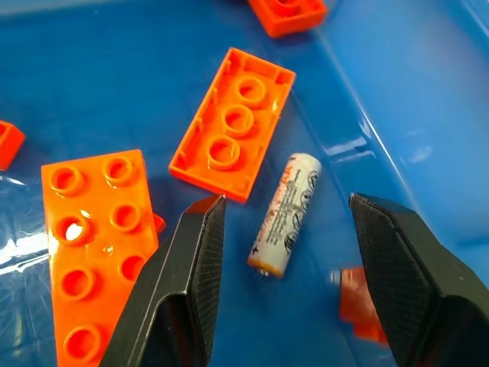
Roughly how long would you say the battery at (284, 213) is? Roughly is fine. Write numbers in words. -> five centimetres
